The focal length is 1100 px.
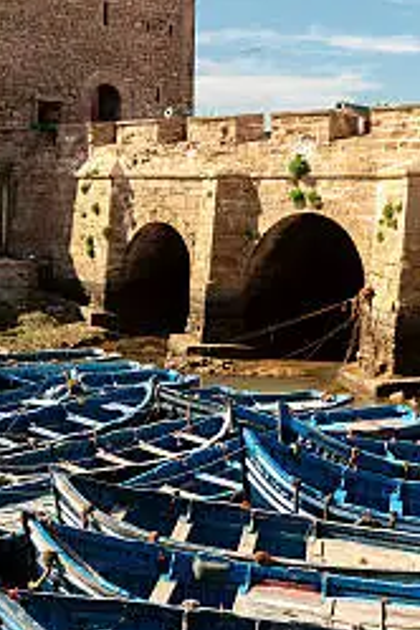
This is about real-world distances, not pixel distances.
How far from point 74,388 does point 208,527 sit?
503 centimetres

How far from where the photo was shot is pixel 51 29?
28.4 meters

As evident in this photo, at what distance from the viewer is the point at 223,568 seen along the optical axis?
30.5 feet

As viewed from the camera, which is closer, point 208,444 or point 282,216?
point 208,444

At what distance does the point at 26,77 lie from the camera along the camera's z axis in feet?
91.5

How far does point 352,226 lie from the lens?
67.0ft

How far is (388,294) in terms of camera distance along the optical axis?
762 inches

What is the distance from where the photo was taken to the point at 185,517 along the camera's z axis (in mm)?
10657

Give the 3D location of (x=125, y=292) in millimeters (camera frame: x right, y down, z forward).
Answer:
(-1951, -526, 25218)

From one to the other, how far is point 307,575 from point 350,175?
1200 centimetres

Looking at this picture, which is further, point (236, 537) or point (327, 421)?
point (327, 421)

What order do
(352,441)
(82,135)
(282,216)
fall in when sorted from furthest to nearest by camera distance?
(82,135)
(282,216)
(352,441)

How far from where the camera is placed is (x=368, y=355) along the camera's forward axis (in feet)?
65.5

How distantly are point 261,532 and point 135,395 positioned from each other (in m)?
4.98

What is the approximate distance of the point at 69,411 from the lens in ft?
47.2

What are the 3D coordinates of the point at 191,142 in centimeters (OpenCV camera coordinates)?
(-41, -363, 2326)

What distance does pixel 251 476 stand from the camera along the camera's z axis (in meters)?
12.0

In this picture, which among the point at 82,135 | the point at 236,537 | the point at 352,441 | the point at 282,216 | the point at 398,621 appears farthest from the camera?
the point at 82,135

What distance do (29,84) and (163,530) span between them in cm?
1951

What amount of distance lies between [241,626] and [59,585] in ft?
5.20

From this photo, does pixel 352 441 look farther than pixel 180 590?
Yes

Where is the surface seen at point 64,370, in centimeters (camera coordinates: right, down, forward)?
(-219, 83, 1646)

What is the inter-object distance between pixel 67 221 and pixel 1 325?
369 centimetres
